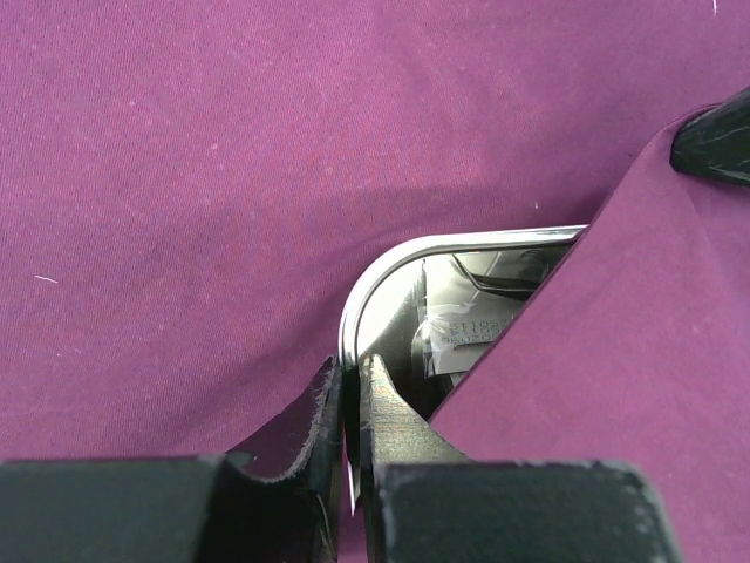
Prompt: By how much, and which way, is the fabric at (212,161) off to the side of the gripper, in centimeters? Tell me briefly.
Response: The left/right gap between the gripper fingers and the fabric at (212,161) measures 5.0 centimeters left.

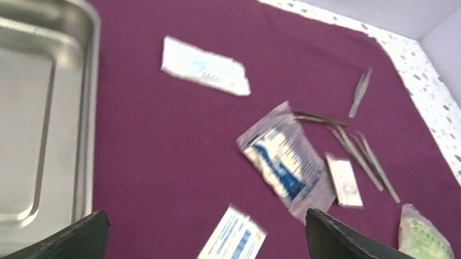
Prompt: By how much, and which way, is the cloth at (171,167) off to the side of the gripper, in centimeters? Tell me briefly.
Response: The left/right gap between the gripper fingers and the cloth at (171,167) measures 4.3 centimeters left.

